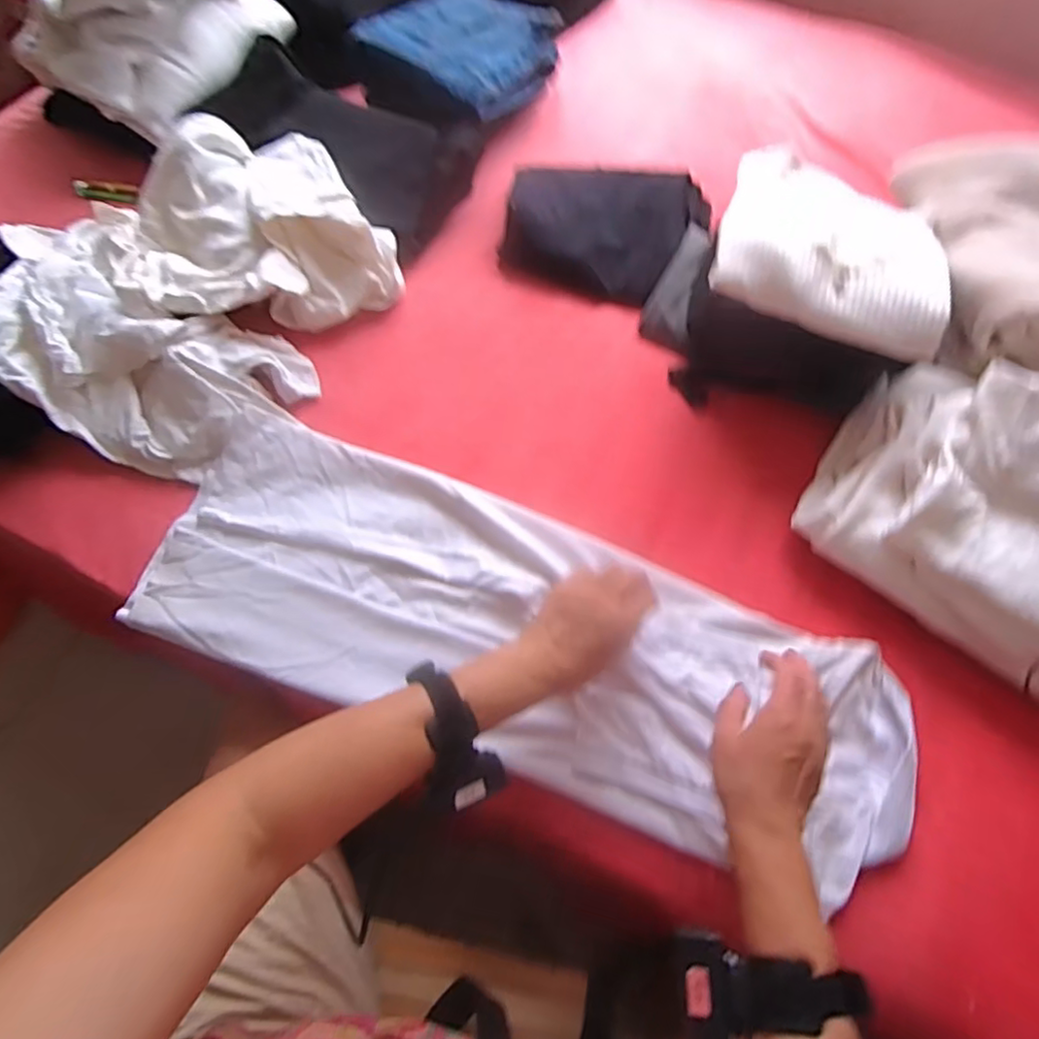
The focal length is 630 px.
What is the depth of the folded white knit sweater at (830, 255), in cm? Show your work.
Edge pixels: (720, 221), (951, 311)
Real size ~ 25.2 cm
Size in pixels = sqrt((951 - 720)**2 + (311 - 221)**2) = 248 px
Distance = focal length * real size / size in pixels = 630 * 25.2 / 248 = 64.0 cm
